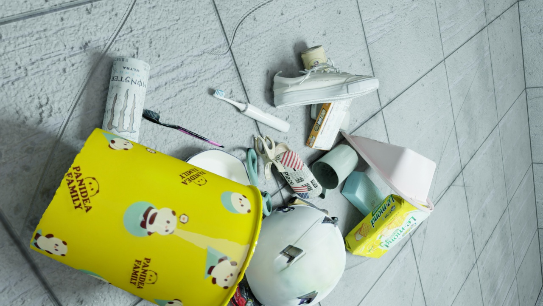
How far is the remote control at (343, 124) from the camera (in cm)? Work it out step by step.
Edges: (310, 111), (349, 121)
Real size parallel to the image plane ≈ 11.0 cm
Size in the image = √((349 − 310)² + (121 − 111)²) = 40 px
Focal length ≈ 390 px
Depth = focal length × real size / size in the image = 390 × 11.0 / 40 = 107.2 cm
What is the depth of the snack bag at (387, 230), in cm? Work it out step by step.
Edges: (353, 254), (409, 202)
Real size parallel to the image plane ≈ 22.1 cm
Size in the image = √((409 − 353)² + (254 − 202)²) = 76 px
Depth = focal length × real size / size in the image = 390 × 22.1 / 76 = 113.4 cm
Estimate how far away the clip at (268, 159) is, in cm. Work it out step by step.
Edges: (255, 136), (270, 178)
Real size parallel to the image plane ≈ 10.1 cm
Size in the image = √((270 − 255)² + (178 − 136)²) = 45 px
Depth = focal length × real size / size in the image = 390 × 10.1 / 45 = 87.5 cm
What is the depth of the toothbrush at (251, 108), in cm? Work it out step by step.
Edges: (214, 92), (289, 130)
Real size parallel to the image plane ≈ 18.4 cm
Size in the image = √((289 − 214)² + (130 − 92)²) = 84 px
Depth = focal length × real size / size in the image = 390 × 18.4 / 84 = 85.4 cm
